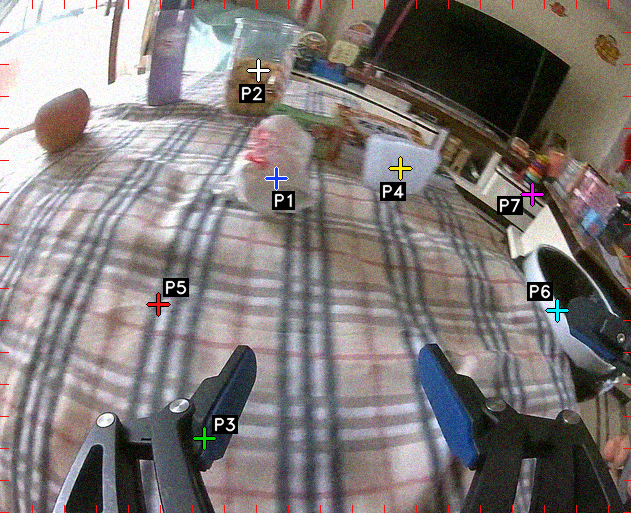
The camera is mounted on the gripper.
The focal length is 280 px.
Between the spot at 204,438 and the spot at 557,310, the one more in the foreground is the spot at 204,438.
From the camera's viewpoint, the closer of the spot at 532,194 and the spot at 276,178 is the spot at 276,178.
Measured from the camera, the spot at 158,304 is 0.150 metres away.
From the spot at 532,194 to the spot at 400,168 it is 1.565 metres.
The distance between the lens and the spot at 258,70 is 0.335 metres.
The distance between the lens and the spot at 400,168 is 0.271 metres.
